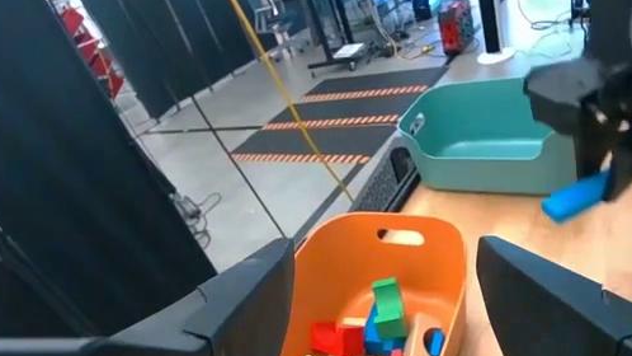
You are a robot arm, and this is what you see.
please estimate depth for the spot at (x=498, y=41)
Answer in metres.
Answer:
Around 3.21 metres.
please estimate depth for the spot at (x=192, y=168)
Answer in metres.
Answer:
Around 3.79 metres.
please estimate depth for the spot at (x=493, y=228)
Answer in metres.
Answer:
Around 0.56 metres.
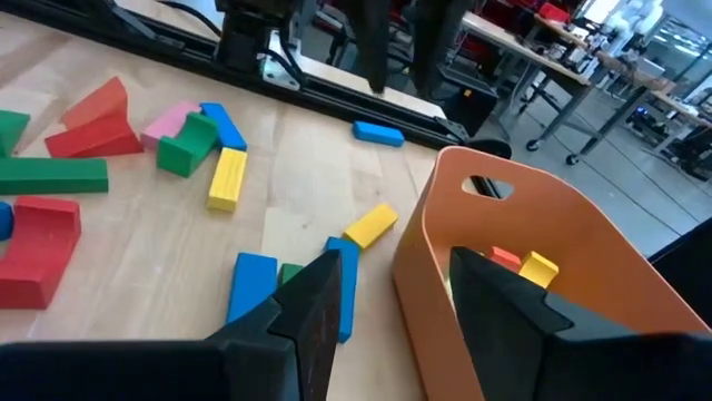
please estimate depth for the spot at (x=385, y=149)
Answer in metres.
Answer:
Around 0.50 metres.
please estimate depth for the spot at (x=525, y=136)
Answer in metres.
Answer:
Around 3.35 metres.
please estimate depth for the spot at (x=664, y=218)
Answer in metres.
Answer:
Around 3.19 metres.
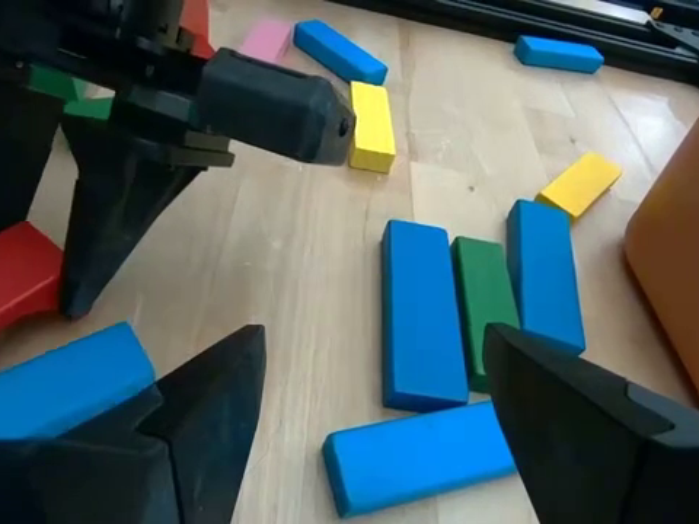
please estimate depth for the spot at (x=669, y=86)
Answer in metres.
Answer:
Around 0.46 metres.
please estimate depth for the spot at (x=385, y=272)
Answer in metres.
Answer:
Around 0.22 metres.
please estimate depth for the spot at (x=613, y=361)
Answer in metres.
Answer:
Around 0.22 metres.
